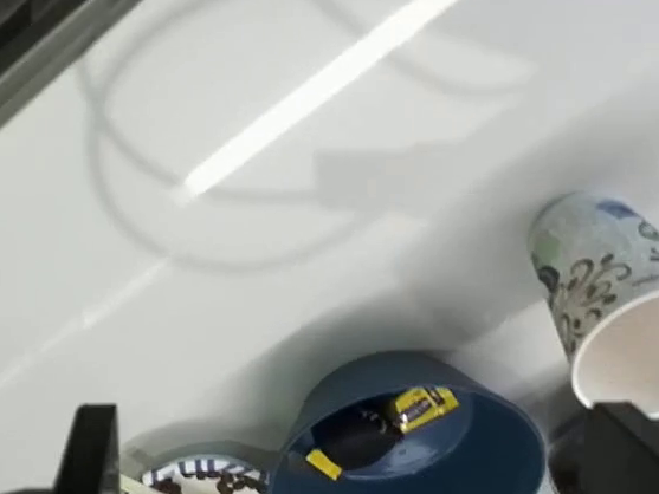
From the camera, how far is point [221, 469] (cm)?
59.0 centimetres.
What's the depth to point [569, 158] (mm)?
524 millimetres.
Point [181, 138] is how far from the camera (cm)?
47.6 centimetres.
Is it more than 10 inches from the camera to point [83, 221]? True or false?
True.
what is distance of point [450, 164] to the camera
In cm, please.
51.4 centimetres.
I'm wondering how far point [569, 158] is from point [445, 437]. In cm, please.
21.0 centimetres.
